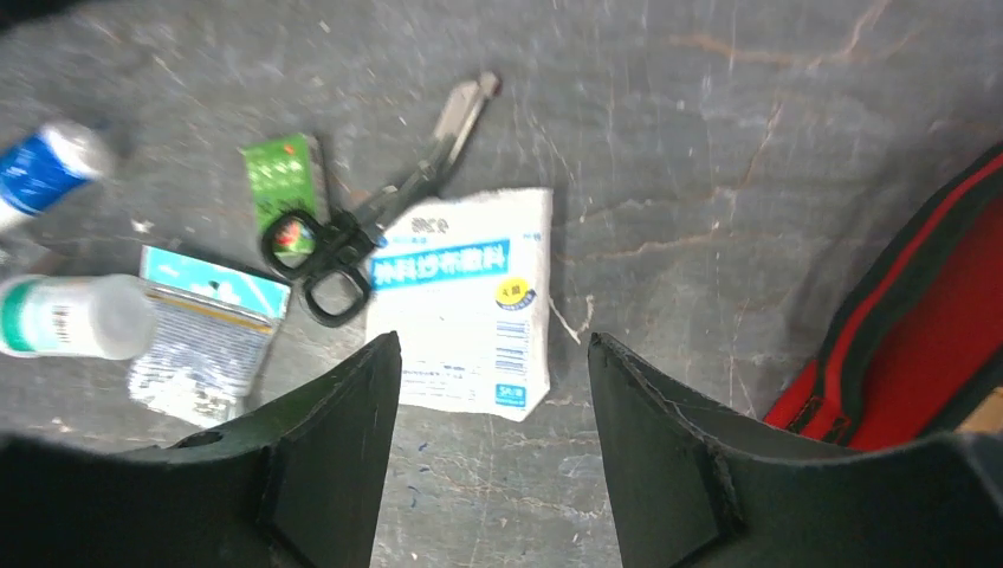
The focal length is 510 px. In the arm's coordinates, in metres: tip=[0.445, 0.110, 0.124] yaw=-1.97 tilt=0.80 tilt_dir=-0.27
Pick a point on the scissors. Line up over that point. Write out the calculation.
Scissors: pixel (349, 236)
Where the gripper would land: (522, 301)
Offset right in the picture: about -0.085 m
Offset up in the picture: about 0.031 m
Picture right, in the arm's axes = (cos(yaw), sin(yaw)) = (cos(-1.97), sin(-1.97)) = (-0.389, -0.921)
Picture up, in the arm's axes = (-sin(yaw), cos(yaw)) = (0.921, -0.389)
Move = offset right * picture right + offset up * picture up = -0.085 * (-0.389, -0.921) + 0.031 * (0.921, -0.389) = (0.062, 0.066) m
New position = tip + move = (0.445, 0.110) + (0.062, 0.066) = (0.507, 0.176) m
Length of the move = sqrt(0.062^2 + 0.066^2) = 0.091 m
Already lined up (within 0.02 m)? 0.091 >= 0.02, so no
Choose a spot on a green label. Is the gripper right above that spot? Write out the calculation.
Green label: pixel (280, 159)
Where the gripper would land: (522, 301)
Offset right in the picture: about -0.120 m
Offset up in the picture: about 0.069 m
Picture right, in the arm's axes = (cos(yaw), sin(yaw)) = (cos(-1.97), sin(-1.97)) = (-0.389, -0.921)
Picture up, in the arm's axes = (-sin(yaw), cos(yaw)) = (0.921, -0.389)
Move = offset right * picture right + offset up * picture up = -0.120 * (-0.389, -0.921) + 0.069 * (0.921, -0.389) = (0.110, 0.084) m
New position = tip + move = (0.445, 0.110) + (0.110, 0.084) = (0.555, 0.194) m
Length of the move = sqrt(0.110^2 + 0.084^2) = 0.138 m
Lined up (within 0.02 m)? 0.138 >= 0.02, so no
